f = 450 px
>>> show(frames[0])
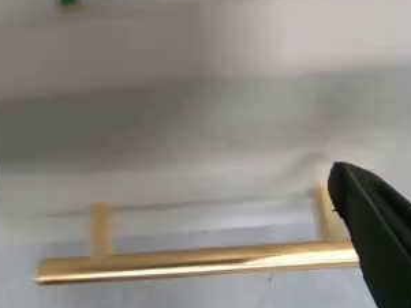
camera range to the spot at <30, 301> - 59.4 centimetres
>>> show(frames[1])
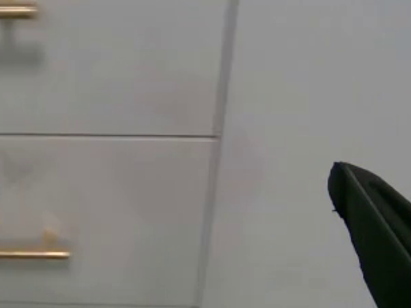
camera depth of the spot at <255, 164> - 41.0 centimetres
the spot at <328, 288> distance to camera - 54.3 centimetres
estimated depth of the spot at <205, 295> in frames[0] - 60.7 centimetres
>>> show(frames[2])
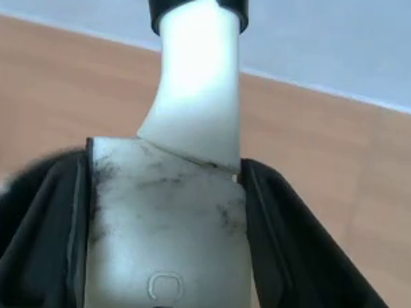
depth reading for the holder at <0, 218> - 28.1 centimetres
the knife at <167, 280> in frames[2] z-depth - 10.8 centimetres
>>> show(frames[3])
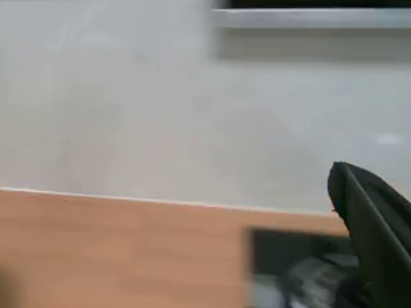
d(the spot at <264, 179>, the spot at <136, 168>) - 26.0 centimetres
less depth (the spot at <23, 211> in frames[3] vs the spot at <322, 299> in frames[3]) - the spot at <322, 299> in frames[3]
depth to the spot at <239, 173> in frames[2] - 13.1 centimetres
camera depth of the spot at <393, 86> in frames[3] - 82.1 centimetres
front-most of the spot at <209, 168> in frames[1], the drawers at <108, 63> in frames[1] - the drawers at <108, 63> in frames[1]
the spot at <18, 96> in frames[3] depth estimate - 86.2 centimetres
